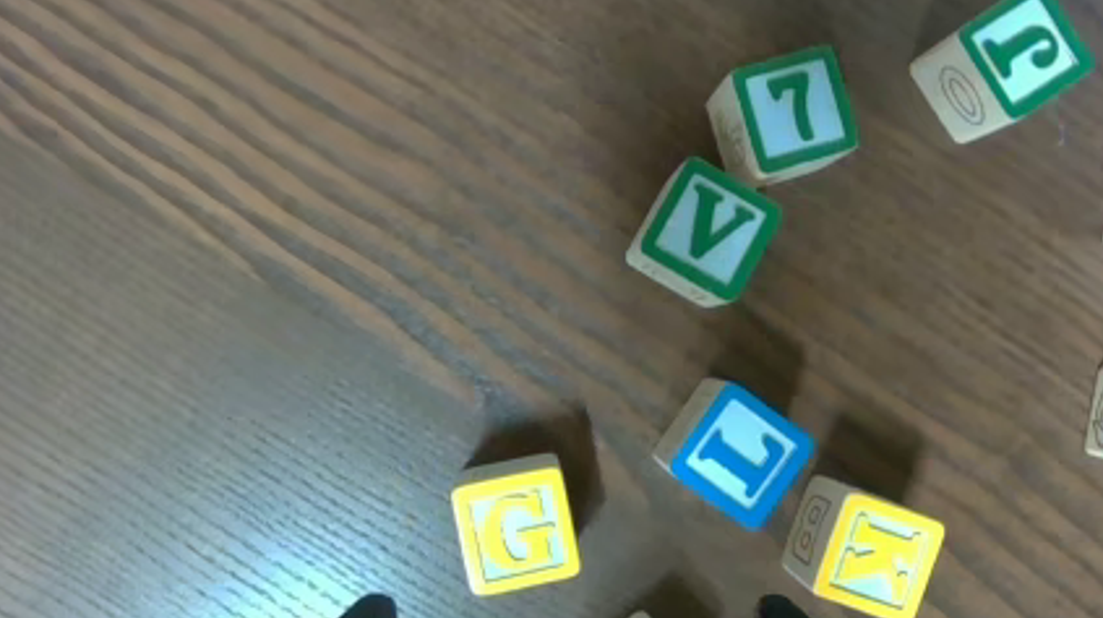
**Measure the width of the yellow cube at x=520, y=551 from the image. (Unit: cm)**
3.0 cm

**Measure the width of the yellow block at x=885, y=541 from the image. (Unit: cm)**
2.9 cm

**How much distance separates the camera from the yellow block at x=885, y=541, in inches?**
9.1 in

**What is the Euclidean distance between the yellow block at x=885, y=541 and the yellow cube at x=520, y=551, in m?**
0.100 m

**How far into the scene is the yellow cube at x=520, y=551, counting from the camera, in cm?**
22.6 cm

